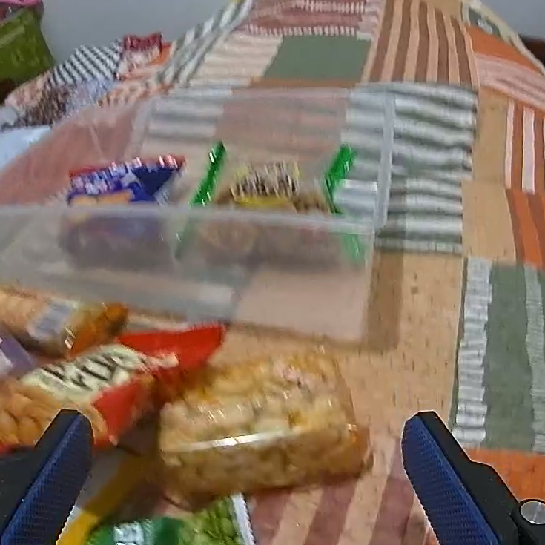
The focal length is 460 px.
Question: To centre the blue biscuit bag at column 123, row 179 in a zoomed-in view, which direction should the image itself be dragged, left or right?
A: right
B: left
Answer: A: right

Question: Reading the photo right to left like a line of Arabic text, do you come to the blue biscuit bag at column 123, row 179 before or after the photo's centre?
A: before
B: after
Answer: B: after

